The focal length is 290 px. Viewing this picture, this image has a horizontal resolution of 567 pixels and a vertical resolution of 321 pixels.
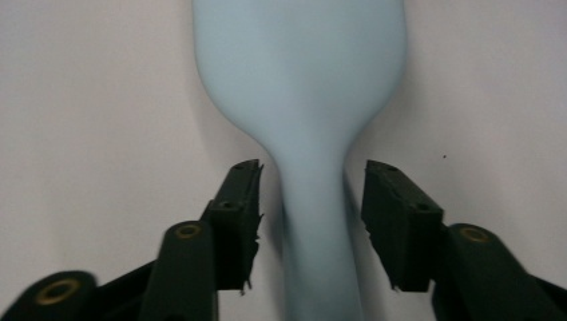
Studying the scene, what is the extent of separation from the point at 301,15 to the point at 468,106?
0.297ft

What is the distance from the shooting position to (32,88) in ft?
0.438

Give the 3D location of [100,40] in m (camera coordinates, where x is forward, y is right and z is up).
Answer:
(0.136, -0.086, 0.057)

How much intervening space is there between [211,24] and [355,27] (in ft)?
0.145

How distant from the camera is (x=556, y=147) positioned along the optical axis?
0.391 feet

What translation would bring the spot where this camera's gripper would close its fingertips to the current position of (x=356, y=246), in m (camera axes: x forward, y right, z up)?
(0.005, 0.021, -0.028)

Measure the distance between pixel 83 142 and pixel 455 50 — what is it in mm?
170

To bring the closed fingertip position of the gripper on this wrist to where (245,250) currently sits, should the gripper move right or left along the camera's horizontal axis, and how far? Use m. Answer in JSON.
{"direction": "left", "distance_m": 0.018}

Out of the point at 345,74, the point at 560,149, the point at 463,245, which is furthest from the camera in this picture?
the point at 560,149

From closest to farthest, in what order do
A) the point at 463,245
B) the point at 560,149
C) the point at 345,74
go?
1. the point at 463,245
2. the point at 345,74
3. the point at 560,149

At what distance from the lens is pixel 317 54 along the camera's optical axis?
0.249 feet

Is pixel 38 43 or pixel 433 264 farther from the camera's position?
pixel 38 43

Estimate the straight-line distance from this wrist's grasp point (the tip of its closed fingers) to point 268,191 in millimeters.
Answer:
19

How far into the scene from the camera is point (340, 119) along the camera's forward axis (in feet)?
0.297

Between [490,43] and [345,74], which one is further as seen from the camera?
[490,43]

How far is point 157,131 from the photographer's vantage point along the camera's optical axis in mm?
128

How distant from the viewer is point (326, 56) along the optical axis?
0.082m

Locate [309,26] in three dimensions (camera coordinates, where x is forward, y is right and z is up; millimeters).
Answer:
(75, 7, 35)

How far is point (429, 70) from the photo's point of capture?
5.01 inches

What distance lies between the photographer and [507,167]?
4.68 inches

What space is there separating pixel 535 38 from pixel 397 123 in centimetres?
7.3

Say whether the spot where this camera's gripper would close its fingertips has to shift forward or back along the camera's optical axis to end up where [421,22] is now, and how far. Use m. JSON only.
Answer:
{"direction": "forward", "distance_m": 0.018}

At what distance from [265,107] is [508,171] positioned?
0.354 ft

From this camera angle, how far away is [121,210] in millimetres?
123

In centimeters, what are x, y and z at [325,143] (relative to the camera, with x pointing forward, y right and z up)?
(9.1, 1.3, 0.5)

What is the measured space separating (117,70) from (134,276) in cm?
10.7

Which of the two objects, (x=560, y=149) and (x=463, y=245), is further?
(x=560, y=149)
